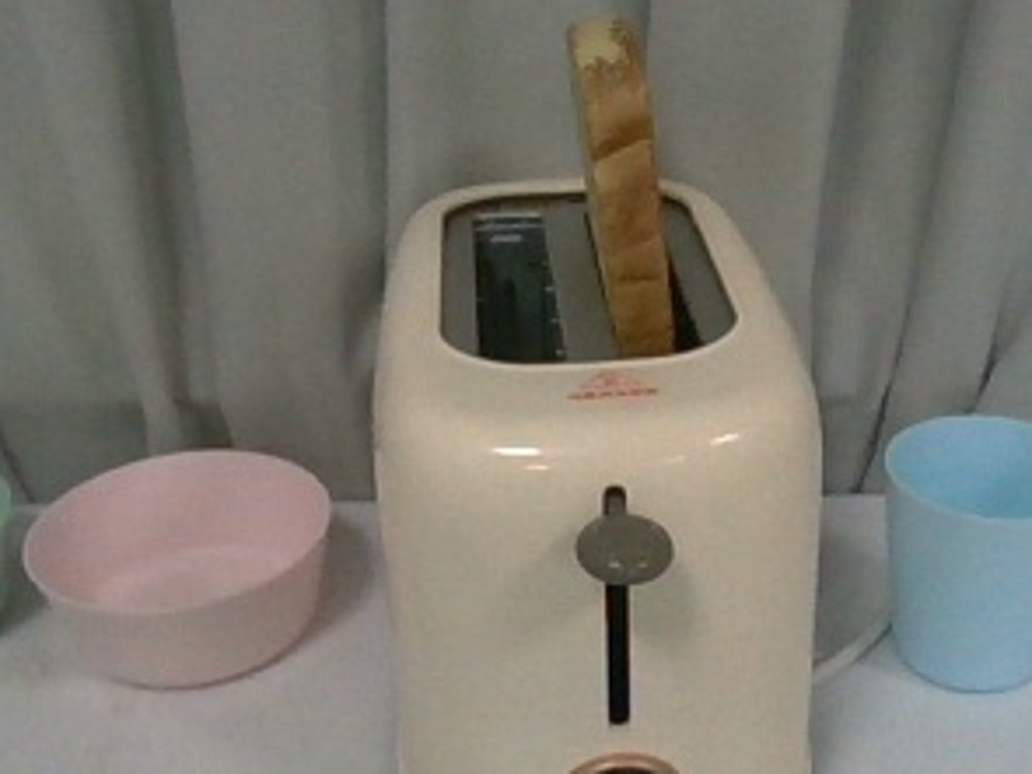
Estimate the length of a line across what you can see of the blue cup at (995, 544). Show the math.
True size ≈ 10.1 cm
Opposite edges: (995, 418), (995, 688)
Size in the image = 688 − 418 = 270 px
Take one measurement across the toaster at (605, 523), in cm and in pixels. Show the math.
True size ≈ 12.1 cm
Opposite edges: (383, 523), (816, 523)
Size in the image = 816 − 383 = 433 px
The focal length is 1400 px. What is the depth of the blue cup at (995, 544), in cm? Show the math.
Distance = focal length × true size / size in the image = 1400 × 10.1 / 270 = 52.4 cm
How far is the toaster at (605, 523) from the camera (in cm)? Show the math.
Distance = focal length × true size / size in the image = 1400 × 12.1 / 433 = 39.1 cm
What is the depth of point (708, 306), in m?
0.43
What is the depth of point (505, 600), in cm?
37.6
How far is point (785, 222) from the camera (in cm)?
53.2
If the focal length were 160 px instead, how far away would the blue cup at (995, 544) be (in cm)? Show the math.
Distance = focal length × true size / size in the image = 160 × 10.1 / 270 = 6.0 cm
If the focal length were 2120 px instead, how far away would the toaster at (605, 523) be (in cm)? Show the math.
Distance = focal length × true size / size in the image = 2120 × 12.1 / 433 = 59.2 cm
